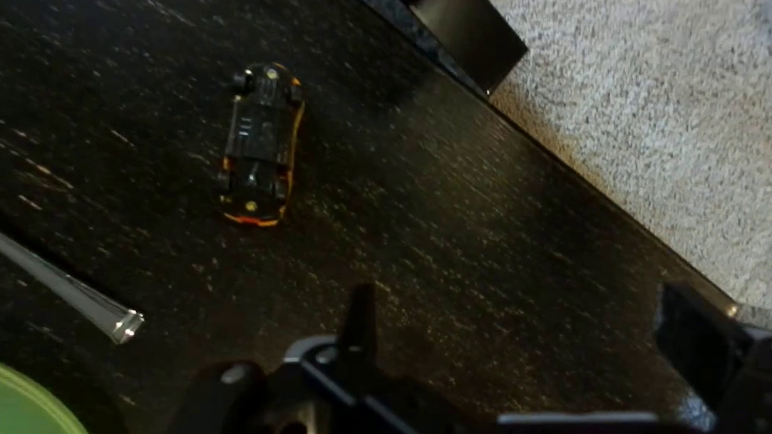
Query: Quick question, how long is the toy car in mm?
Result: 75 mm
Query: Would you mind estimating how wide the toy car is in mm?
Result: 30 mm
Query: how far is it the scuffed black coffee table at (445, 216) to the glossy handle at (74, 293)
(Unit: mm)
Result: 179 mm
